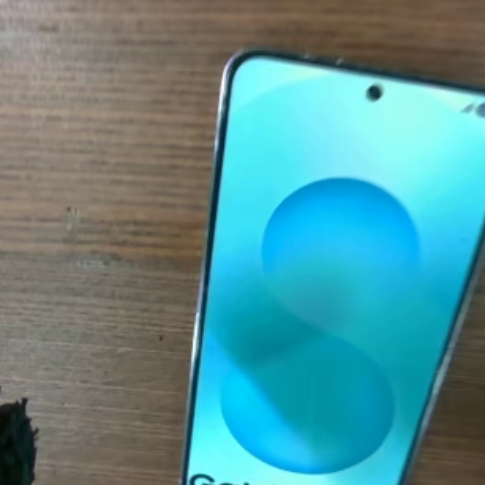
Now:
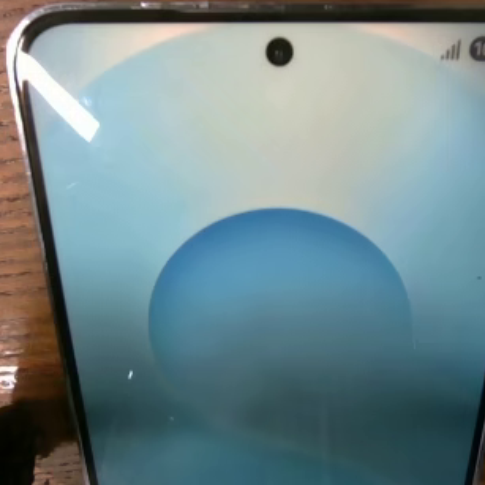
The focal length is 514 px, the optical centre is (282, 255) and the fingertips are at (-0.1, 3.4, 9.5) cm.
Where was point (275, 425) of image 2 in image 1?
[321, 314]
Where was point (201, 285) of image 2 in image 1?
[300, 217]
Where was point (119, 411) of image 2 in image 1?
[229, 292]
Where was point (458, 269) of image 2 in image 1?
[451, 231]
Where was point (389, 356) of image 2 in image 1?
[401, 279]
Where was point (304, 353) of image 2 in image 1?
[350, 269]
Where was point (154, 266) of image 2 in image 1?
[274, 202]
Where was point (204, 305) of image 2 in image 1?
[298, 231]
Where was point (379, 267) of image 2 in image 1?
[405, 223]
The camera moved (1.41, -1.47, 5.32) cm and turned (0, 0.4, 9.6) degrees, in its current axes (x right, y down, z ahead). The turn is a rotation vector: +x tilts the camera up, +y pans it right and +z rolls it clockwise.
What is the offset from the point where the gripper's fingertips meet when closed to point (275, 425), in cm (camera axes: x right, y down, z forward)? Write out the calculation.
Match in image 1: (321, 314)
Lens distortion: small
With the camera's turn undone = (321, 314) rotated by (0, -0.4, -9.6) degrees = (327, 307)
Parallax in y = 307 - 425 = -118 px
Pixels from centre = 307 - 255 = 52 px
Depth = (focal length * move down - pixels from centre * move ahead) / parallax = (514 * (-1.47) - 52 * 5.32) / (-118) = (-755.58 - 276.64) / (-118) = -1032.22 / (-118) = 8.7 cm
Right of the camera = (x - centre x) * depth / focal length = (275 - 282) * 8.7 / 514 = -0.1 cm
Down from the camera = (y - centre y) * depth / focal length = (425 - 255) * 8.7 / 514 = 2.9 cm
Offset = (right, down, depth) - fingertips = (-0.1, 2.9, 8.7) - (-0.1, 3.4, 9.5) = (0.0, -0.5, -0.8) cm
Is that point where the fingertips would close? yes
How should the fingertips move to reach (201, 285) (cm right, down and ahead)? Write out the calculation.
Match in image 1: (300, 217)
Lens distortion: small
With the camera's turn undone = (300, 217) rotated by (0, -0.4, -9.6) degrees = (290, 215)
Parallax in x = 290 - 201 = 89 px
Pixels from centre = 290 - 282 = 8 px
Depth = (focal length * move right - pixels from centre * move ahead) / parallax = (514 * 1.41 - 8 * 5.32) / 89 = (724.74 - 42.56) / 89 = 682.18 / 89 = 7.7 cm
Right of the camera = (x - centre x) * depth / focal length = (201 - 282) * 7.7 / 514 = -1.2 cm
Down from the camera = (y - centre y) * depth / focal length = (285 - 255) * 7.7 / 514 = 0.4 cm
Offset = (right, down, depth) - fingertips = (-1.2, 0.4, 7.7) - (-0.1, 3.4, 9.5) = (-1.1, -3.0, -1.8) cm
Is that point where the fingertips would close? no
